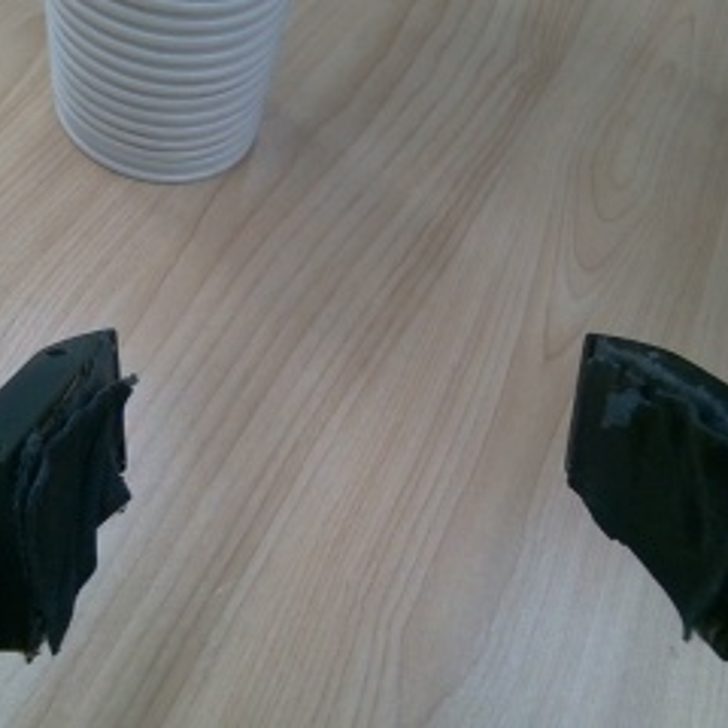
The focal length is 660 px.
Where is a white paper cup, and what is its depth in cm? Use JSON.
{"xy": [159, 62], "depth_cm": 18.3}
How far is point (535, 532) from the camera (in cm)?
19.4
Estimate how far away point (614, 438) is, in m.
0.076
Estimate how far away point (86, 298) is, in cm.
19.9
